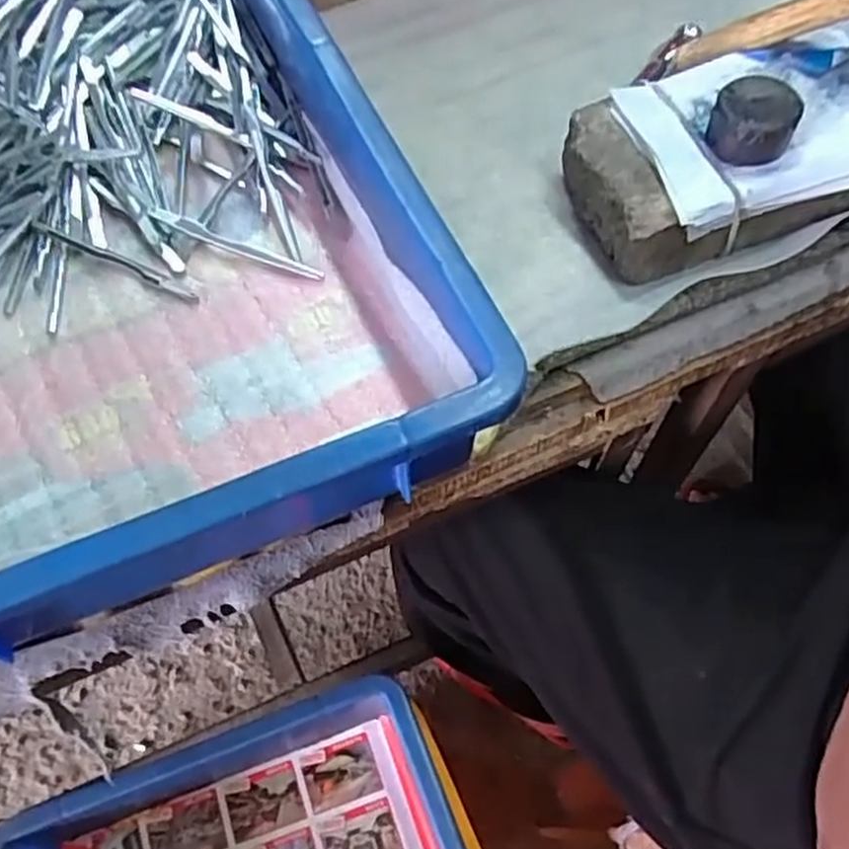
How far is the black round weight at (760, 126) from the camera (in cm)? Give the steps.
Edges: (707, 118), (802, 118)
Physical size ≈ 4.6 cm
Apparent size = 802 − 707 = 95 px
Focal length ≈ 760 px
Distance from the camera = focal length × physical size ÷ apparent size = 760 × 4.6 ÷ 95 = 36.8 cm
